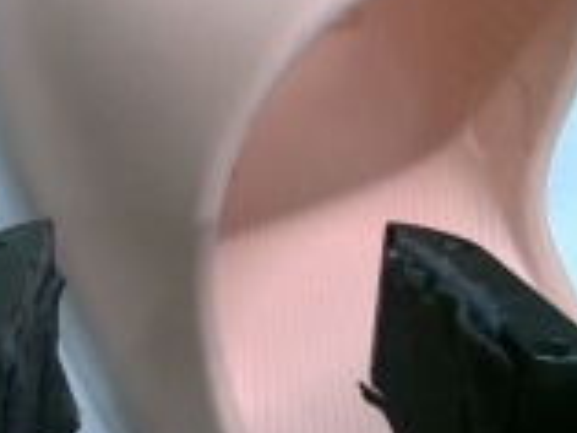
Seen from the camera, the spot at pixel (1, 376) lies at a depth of 7.3cm.
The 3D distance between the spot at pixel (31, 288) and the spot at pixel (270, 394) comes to 8.5cm.
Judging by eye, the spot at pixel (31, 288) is 8.9cm from the camera.
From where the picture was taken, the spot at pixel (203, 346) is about 13.5cm away.
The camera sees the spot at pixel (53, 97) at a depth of 15.7cm.
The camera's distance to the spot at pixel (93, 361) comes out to 15.8cm.
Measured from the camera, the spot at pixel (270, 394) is 16.5cm away.
